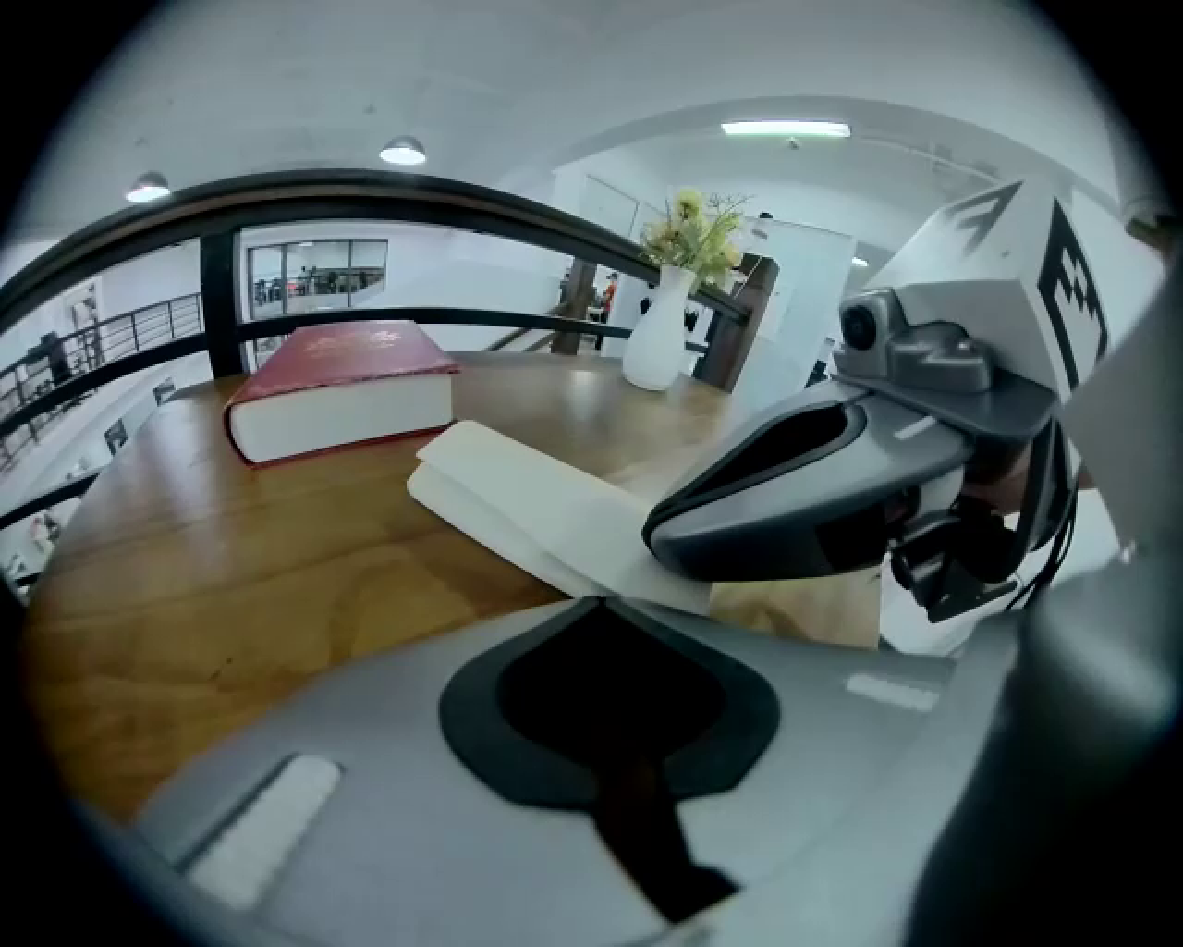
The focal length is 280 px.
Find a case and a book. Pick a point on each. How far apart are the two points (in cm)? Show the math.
Case: pixel (525, 498), depth ≈ 12.9 cm
Book: pixel (341, 380), depth ≈ 14.2 cm
Offset across the image ≈ 15.4 cm
Depth offset = 14.2 - 12.9 = 1.3 cm
Distance = sqrt(offset across the image^2 + depth offset^2) = sqrt(15.4^2 + 1.3^2) = 15.5 cm
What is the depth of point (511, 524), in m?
0.122
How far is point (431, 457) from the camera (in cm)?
13.6
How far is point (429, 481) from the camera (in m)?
0.135
